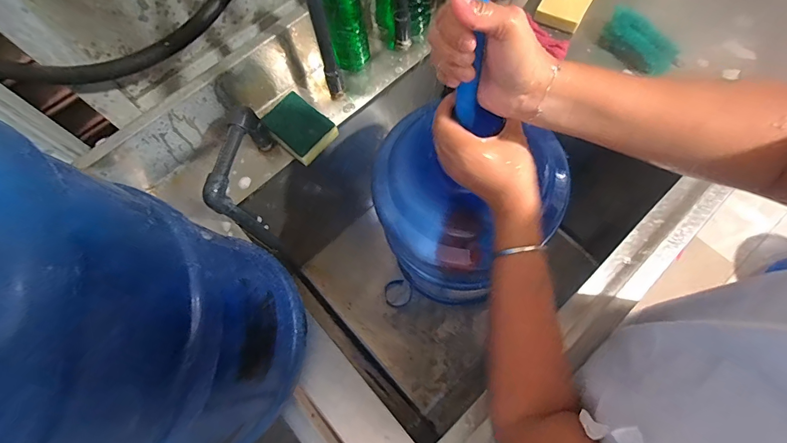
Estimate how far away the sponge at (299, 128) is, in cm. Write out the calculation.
Endpoints: (276, 103), (325, 148)
Physical size: about 10.6 cm
Size in pixels = sqrt((325 - 276)^2 + (148 - 103)^2) = 67 px
Focal length: about 380 px
Distance = focal length * physical size / size in pixels = 380 * 10.6 / 67 = 60.1 cm
